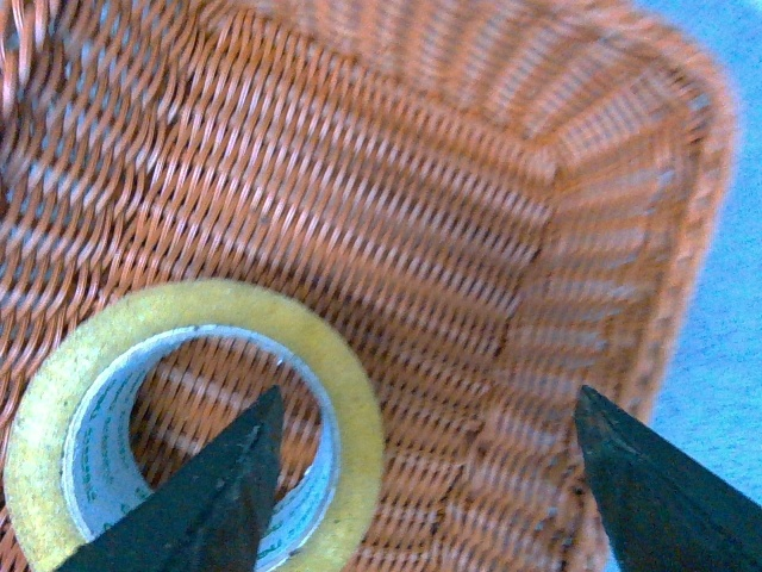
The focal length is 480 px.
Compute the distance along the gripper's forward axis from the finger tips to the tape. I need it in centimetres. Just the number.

1.4

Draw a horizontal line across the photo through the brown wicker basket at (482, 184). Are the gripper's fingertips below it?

yes

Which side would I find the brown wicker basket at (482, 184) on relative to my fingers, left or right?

right

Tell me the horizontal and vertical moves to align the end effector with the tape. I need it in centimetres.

9.7 left and 4.6 down

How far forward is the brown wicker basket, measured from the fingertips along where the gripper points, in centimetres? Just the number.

13.8

